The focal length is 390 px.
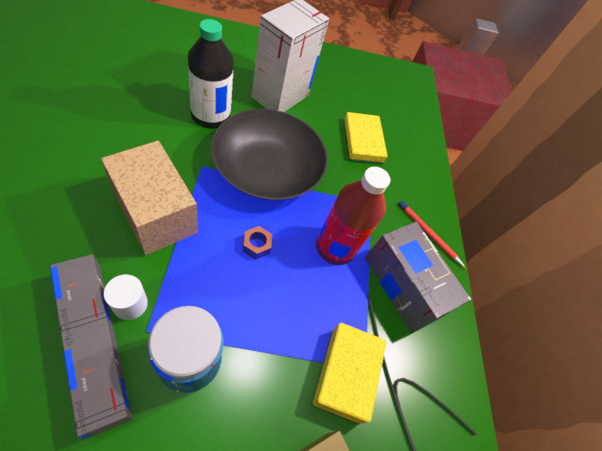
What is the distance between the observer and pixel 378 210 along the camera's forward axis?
1.536 ft

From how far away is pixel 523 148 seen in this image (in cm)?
86.8

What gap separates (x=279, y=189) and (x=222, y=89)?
17.6 cm

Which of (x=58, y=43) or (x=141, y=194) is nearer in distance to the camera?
(x=141, y=194)

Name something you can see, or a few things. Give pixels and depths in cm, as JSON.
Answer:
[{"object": "box", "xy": [415, 276], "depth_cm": 50.5}, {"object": "nut", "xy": [260, 235], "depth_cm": 56.2}, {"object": "jar", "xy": [186, 349], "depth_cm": 38.1}, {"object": "bowl", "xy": [269, 154], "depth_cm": 65.1}]

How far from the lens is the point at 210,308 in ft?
1.659

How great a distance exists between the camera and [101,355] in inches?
16.52

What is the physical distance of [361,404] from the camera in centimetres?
44.6

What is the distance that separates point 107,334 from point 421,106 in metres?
0.701

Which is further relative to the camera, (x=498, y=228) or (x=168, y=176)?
(x=498, y=228)

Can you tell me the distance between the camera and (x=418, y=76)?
0.856m

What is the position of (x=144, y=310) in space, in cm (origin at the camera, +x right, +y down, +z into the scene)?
(-19.7, 10.8, 49.0)

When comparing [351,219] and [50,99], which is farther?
[50,99]

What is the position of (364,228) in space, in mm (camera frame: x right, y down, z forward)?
(79, 3, 481)

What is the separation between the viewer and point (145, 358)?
18.21 inches

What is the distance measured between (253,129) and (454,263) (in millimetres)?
396

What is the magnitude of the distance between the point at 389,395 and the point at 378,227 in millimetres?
251

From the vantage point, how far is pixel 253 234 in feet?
1.824
